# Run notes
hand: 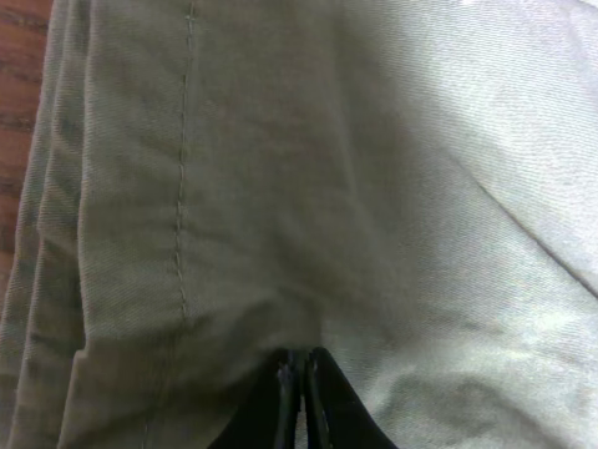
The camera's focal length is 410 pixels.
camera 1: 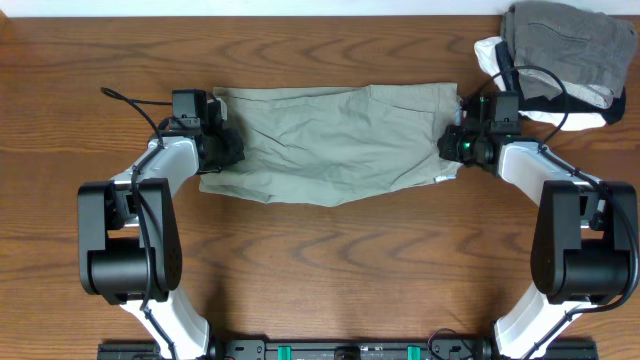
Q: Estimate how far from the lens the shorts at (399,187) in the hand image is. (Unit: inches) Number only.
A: 4.1
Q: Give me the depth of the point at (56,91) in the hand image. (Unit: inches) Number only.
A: 3.2
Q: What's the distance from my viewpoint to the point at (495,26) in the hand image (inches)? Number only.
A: 3.9
